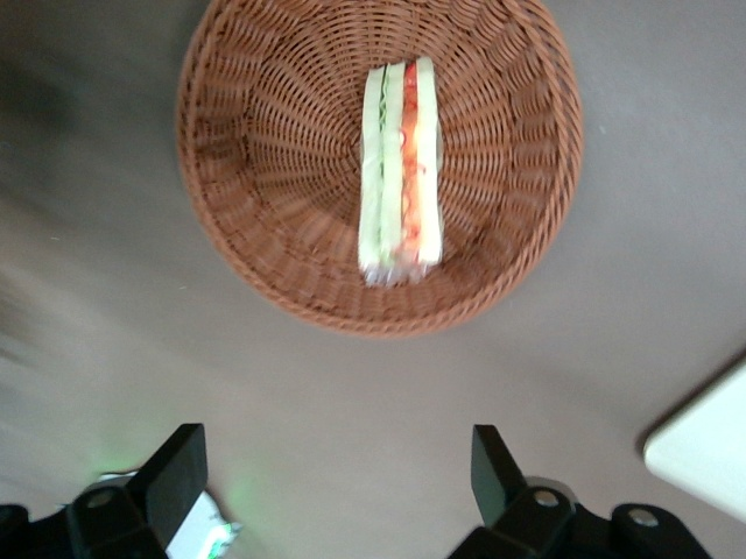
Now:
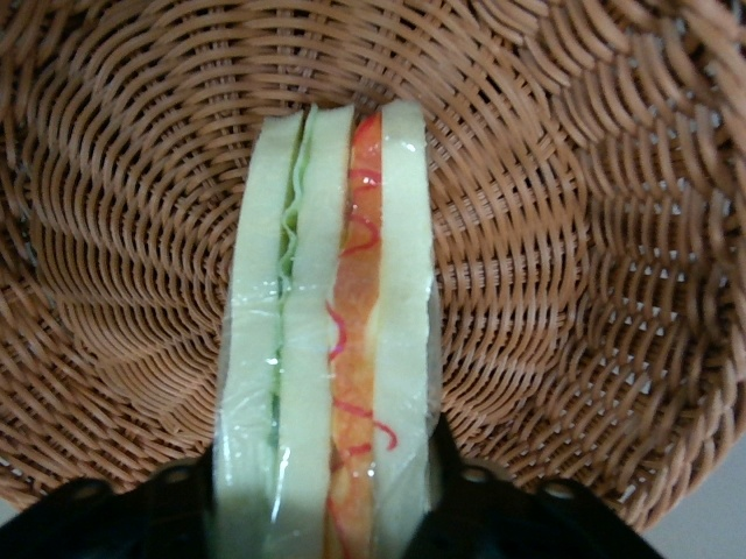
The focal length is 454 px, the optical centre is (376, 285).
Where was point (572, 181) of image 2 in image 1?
[500, 88]
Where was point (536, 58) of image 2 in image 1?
[476, 36]
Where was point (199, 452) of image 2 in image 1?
[328, 263]
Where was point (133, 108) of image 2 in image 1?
[304, 76]
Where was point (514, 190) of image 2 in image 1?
[475, 95]
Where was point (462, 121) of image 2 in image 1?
[449, 66]
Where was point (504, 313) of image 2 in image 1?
[477, 157]
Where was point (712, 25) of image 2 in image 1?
[524, 19]
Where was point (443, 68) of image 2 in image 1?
[438, 44]
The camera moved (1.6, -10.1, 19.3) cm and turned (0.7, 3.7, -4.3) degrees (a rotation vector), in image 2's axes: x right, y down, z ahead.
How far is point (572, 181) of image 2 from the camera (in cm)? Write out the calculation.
Match in image 1: (500, 88)
Lens distortion: small
Without the rotation = (500, 88) rotated by (-0.7, -3.7, 4.3) degrees = (482, 106)
Parallax in x = 482 - 572 = -90 px
Pixels from centre = 482 - 376 = 106 px
Depth = (focal length · move right - pixels from centre · move ahead) / parallax = (454 · 1.6 - 106 · 19.3) / (-90) = (726.4 - 2045.8) / (-90) = -1319.4 / (-90) = 14.7 cm
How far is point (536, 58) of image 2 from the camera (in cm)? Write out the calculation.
Match in image 1: (476, 36)
Lens distortion: small
Without the rotation = (476, 36) rotated by (-0.7, -3.7, 4.3) degrees = (463, 53)
Parallax in x = 463 - 536 = -73 px
Pixels from centre = 463 - 376 = 87 px
Depth = (focal length · move right - pixels from centre · move ahead) / parallax = (454 · 1.6 - 87 · 19.3) / (-73) = (726.4 - 1679.1) / (-73) = -952.7 / (-73) = 13.1 cm
